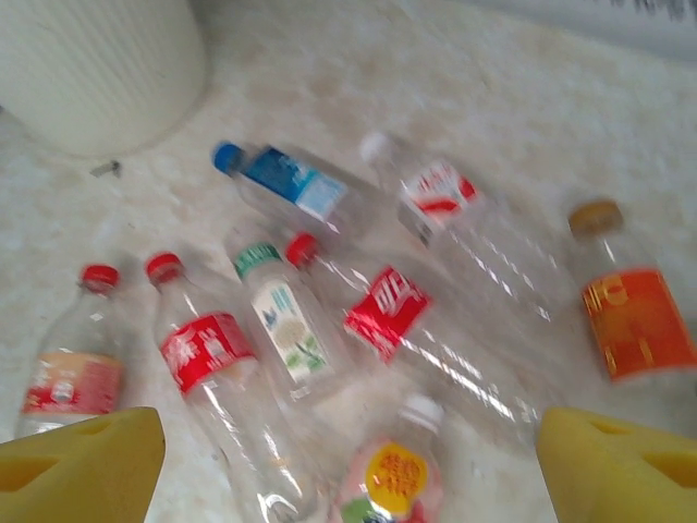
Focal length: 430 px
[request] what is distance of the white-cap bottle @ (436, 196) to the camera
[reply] 351 millimetres
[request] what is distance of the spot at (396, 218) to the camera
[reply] 416 millimetres
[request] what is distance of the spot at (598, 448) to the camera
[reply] 73 millimetres
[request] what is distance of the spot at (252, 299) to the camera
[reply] 336 millimetres
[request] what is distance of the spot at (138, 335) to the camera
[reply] 388 millimetres
